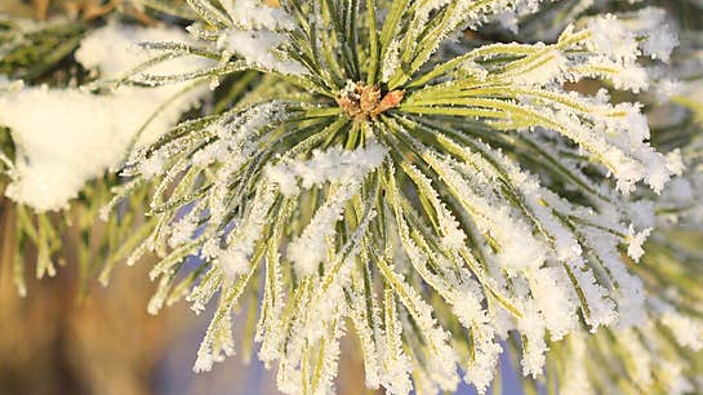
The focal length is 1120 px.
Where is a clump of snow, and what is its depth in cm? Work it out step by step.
Position in the image: (92, 118)
Opposite edges: (7, 190), (187, 40)
Apparent span = √((187 - 7)² + (190 - 40)²) = 234 px
Physical span ≈ 4.0 cm
Distance from the camera = focal length · physical span / apparent span = 1120 · 4.0 / 234 = 19.1 cm
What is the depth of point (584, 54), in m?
0.168
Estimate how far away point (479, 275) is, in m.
0.167
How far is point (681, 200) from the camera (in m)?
0.192
